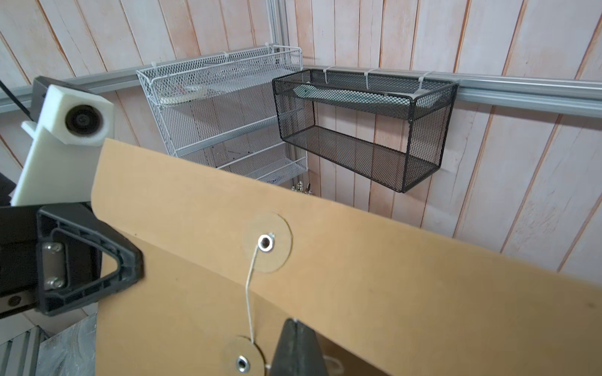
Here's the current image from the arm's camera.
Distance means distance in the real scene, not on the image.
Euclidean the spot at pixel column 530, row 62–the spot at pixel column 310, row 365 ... 45.7 cm
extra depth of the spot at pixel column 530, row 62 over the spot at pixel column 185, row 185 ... 22.0 cm
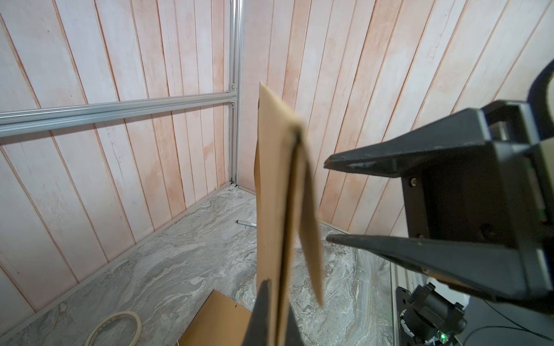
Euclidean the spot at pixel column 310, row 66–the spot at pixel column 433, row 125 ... 64.4 cm
